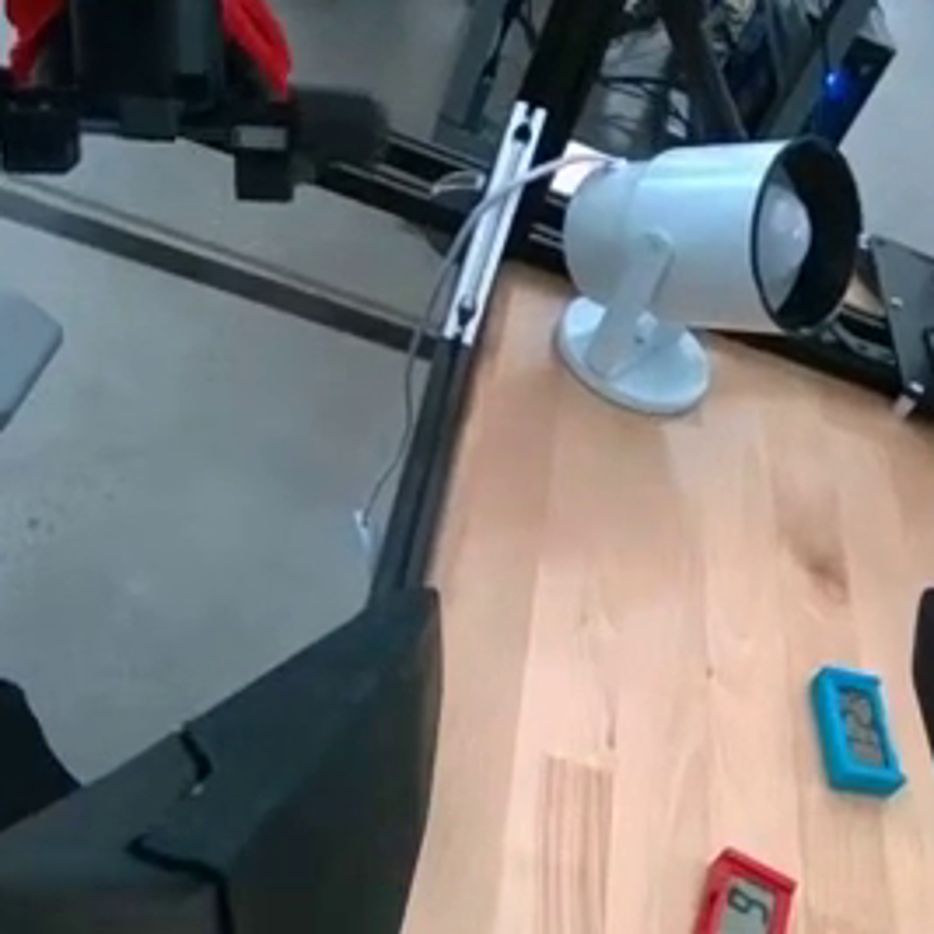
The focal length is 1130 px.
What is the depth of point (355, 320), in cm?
196.8
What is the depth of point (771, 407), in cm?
75.0
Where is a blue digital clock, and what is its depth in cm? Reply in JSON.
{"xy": [848, 694], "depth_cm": 58.0}
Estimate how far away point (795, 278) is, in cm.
64.0
